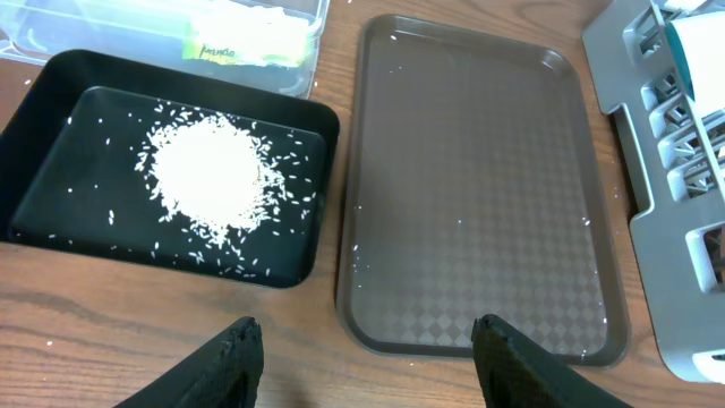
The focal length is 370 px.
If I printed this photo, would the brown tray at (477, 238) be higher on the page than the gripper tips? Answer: yes
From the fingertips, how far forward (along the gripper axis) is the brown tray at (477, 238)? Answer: 26.3 centimeters
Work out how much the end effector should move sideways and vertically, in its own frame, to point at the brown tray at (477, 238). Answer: 11.9 centimeters to the right, 13.1 centimeters down
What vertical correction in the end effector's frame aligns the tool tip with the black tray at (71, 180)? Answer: 5.4 centimeters down
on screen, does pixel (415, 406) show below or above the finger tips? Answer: below
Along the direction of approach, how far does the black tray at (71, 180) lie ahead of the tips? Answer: 23.6 centimeters
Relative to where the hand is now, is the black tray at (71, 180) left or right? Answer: left
